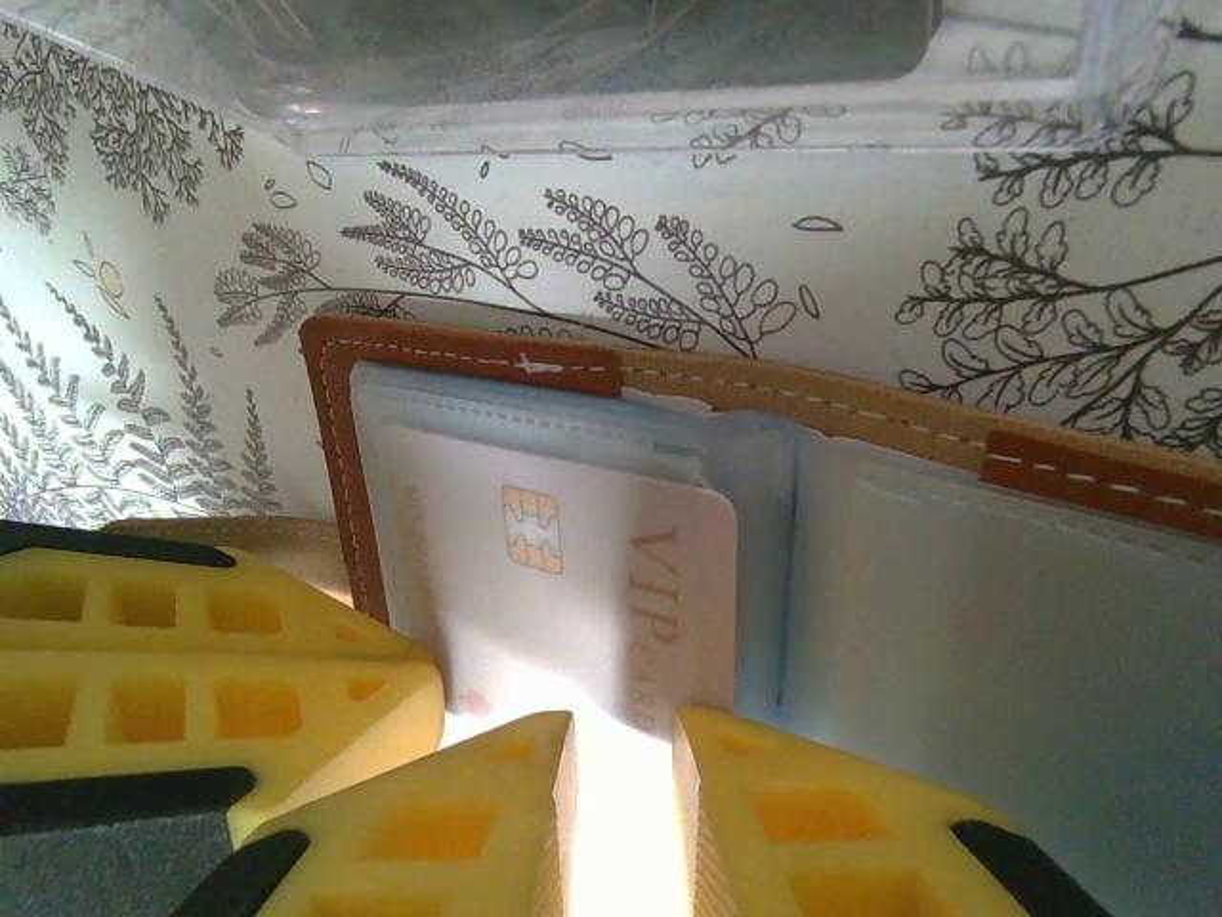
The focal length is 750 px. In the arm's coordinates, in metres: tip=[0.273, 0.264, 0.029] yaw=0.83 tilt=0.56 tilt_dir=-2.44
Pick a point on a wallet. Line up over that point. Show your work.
Wallet: at (965, 597)
Going straight down, the gripper lands at: (639, 726)
Offset right in the image ≈ 0.034 m
Offset up in the image ≈ 0.026 m
Image right, in the arm's axes = (cos(yaw), sin(yaw)) = (cos(0.83), sin(0.83)) = (0.675, 0.738)
Image up, in the arm's axes = (-sin(yaw), cos(yaw)) = (-0.738, 0.675)
Move = offset right · image right + offset up · image up = 0.034 · (0.675, 0.738) + 0.026 · (-0.738, 0.675) = (0.004, 0.043) m
Target = tip + move = (0.273, 0.264) + (0.004, 0.043) = (0.277, 0.307) m
Distance to move = √(0.004² + 0.043²) = 0.043 m
Lined up before moving (within 0.02 m)? 0.043 ≥ 0.02, so no
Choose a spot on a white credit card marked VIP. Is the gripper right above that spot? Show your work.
White credit card marked VIP: at (579, 583)
Going straight down, the gripper lands at: (639, 726)
Offset right in the image ≈ -0.008 m
Offset up in the image ≈ 0.019 m
Image right, in the arm's axes = (cos(yaw), sin(yaw)) = (cos(0.83), sin(0.83)) = (0.675, 0.738)
Image up, in the arm's axes = (-sin(yaw), cos(yaw)) = (-0.738, 0.675)
Move = offset right · image right + offset up · image up = -0.008 · (0.675, 0.738) + 0.019 · (-0.738, 0.675) = (-0.019, 0.007) m
Target = tip + move = (0.273, 0.264) + (-0.019, 0.007) = (0.254, 0.271) m
Distance to move = √((-0.019)² + 0.007²) = 0.02025 m
Lined up (within 0.02 m)? 0.02025 ≥ 0.02, so no
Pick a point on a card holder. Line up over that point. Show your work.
Card holder: at (1003, 606)
Going straight down, the gripper lands at: (639, 726)
Offset right in the image ≈ 0.038 m
Offset up in the image ≈ 0.027 m
Image right, in the arm's axes = (cos(yaw), sin(yaw)) = (cos(0.83), sin(0.83)) = (0.675, 0.738)
Image up, in the arm's axes = (-sin(yaw), cos(yaw)) = (-0.738, 0.675)
Move = offset right · image right + offset up · image up = 0.038 · (0.675, 0.738) + 0.027 · (-0.738, 0.675) = (0.006, 0.046) m
Target = tip + move = (0.273, 0.264) + (0.006, 0.046) = (0.279, 0.310) m
Distance to move = √(0.006² + 0.046²) = 0.046 m
Lined up before moving (within 0.02 m)? 0.046 ≥ 0.02, so no
